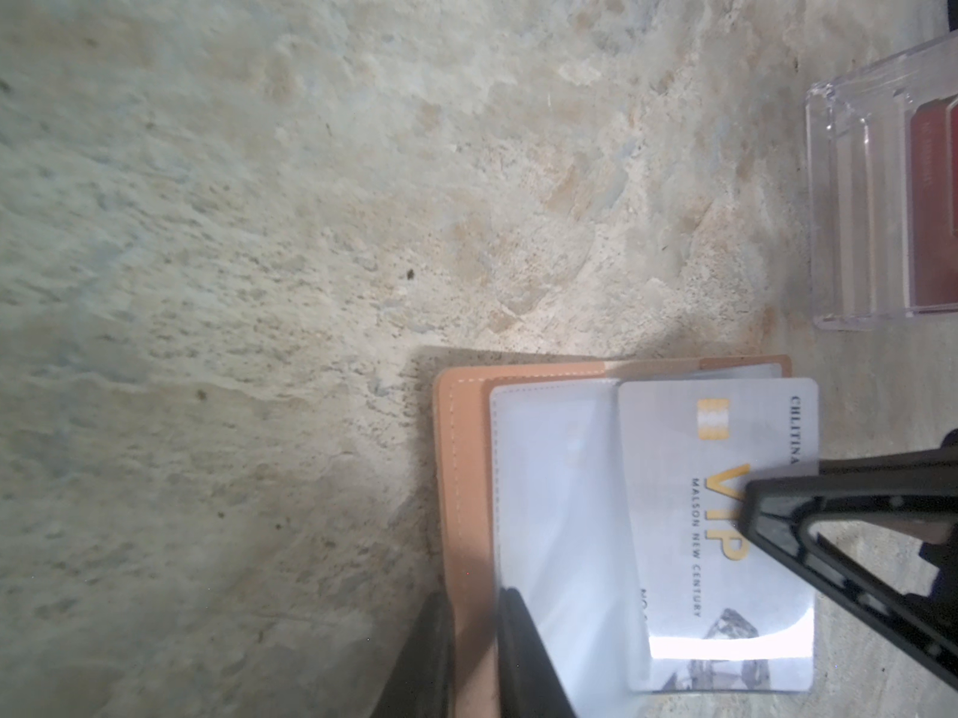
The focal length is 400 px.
If the image gets a direction arrow showing which way the white card @ (681, 591) must move to reach the gripper, does it point left or right?
Left
If arms enter from the left and right edges of the photo and the nearer arm always does the grasp, should the right arm take the box @ (849, 205)?
Yes
